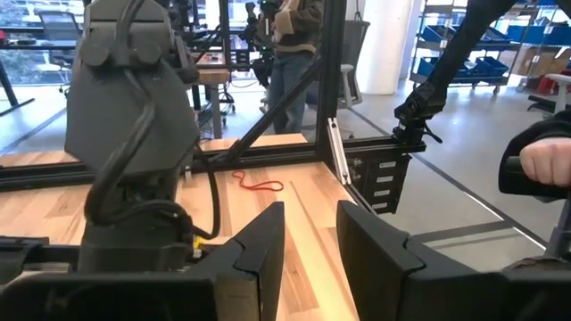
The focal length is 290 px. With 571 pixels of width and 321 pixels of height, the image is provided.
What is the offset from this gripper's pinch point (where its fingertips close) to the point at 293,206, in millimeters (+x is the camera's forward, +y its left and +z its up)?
(420, -2, -60)

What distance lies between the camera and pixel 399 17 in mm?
3786

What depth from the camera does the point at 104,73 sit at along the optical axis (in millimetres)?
148

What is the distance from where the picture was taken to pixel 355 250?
3.37 inches

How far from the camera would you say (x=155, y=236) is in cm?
17.0

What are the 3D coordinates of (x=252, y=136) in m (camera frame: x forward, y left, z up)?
(0.626, 0.075, 0.057)

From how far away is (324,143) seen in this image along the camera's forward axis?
0.670 meters

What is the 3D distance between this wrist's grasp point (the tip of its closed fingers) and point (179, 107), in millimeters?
98

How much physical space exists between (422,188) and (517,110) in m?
3.073

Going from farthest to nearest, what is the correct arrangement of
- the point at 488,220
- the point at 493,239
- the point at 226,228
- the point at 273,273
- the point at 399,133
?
the point at 488,220 → the point at 493,239 → the point at 399,133 → the point at 226,228 → the point at 273,273

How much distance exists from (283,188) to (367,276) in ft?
1.663

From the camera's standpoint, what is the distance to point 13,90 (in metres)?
3.818

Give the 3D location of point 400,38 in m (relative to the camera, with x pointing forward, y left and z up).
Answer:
(3.946, -1.549, 1.713)

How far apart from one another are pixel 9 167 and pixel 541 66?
6.147 meters

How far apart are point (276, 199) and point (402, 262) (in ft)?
1.615

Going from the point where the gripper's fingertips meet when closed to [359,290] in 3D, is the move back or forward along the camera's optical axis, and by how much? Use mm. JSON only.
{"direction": "back", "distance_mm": 27}

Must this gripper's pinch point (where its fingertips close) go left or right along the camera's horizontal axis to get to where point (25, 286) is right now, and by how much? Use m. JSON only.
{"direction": "left", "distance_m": 0.042}

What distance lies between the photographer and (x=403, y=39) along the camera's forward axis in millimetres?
3978

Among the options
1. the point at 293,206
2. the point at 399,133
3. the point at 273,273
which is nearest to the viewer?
the point at 273,273

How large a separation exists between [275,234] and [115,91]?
0.410 feet

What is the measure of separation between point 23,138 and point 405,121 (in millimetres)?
3607

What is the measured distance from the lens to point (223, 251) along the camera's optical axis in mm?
66

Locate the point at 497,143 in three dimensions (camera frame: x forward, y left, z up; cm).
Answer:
(303.1, -222.6, 21.4)

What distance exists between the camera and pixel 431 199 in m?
2.100

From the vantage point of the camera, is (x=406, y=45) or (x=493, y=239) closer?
(x=493, y=239)

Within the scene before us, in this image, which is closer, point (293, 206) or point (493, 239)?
point (293, 206)

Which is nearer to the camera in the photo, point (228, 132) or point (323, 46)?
point (323, 46)
